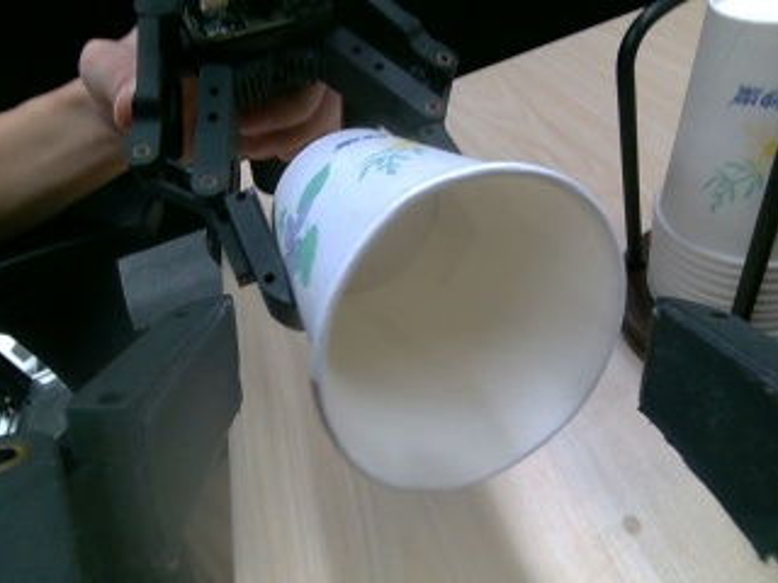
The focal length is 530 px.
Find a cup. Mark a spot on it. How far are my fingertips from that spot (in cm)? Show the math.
Where the fingertips would meet: pixel (433, 331), depth ≈ 11.2 cm
Cup: pixel (453, 256), depth ≈ 15.2 cm
Forward = object depth - fingertip depth = 15.2 - 11.2 = 4.0 cm
Right of the fingertips ≈ 0.9 cm
Down from the fingertips ≈ -1.9 cm
Total distance = √(forward² + right² + down²) = √(4.0² + 0.9² + (-1.9)²) = 4.5 cm
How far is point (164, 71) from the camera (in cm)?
16.5
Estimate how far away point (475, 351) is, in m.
0.14
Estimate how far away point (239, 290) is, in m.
0.35
